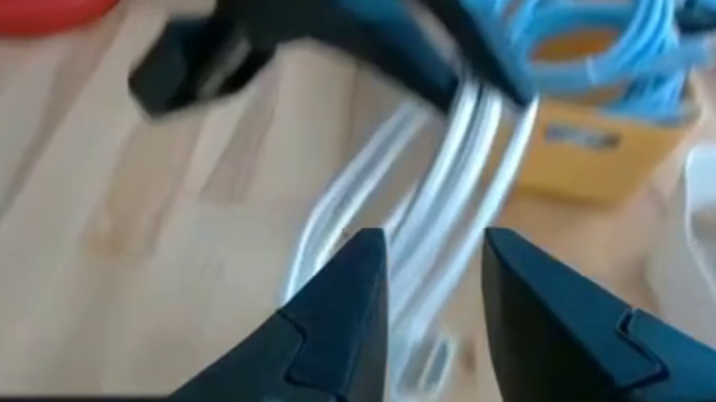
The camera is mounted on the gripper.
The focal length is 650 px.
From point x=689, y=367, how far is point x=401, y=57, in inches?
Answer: Roughly 5.6 inches in a straight line.
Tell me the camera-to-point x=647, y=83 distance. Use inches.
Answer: Estimated at 15.3 inches.
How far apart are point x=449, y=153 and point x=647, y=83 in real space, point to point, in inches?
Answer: Roughly 10.1 inches in a straight line.
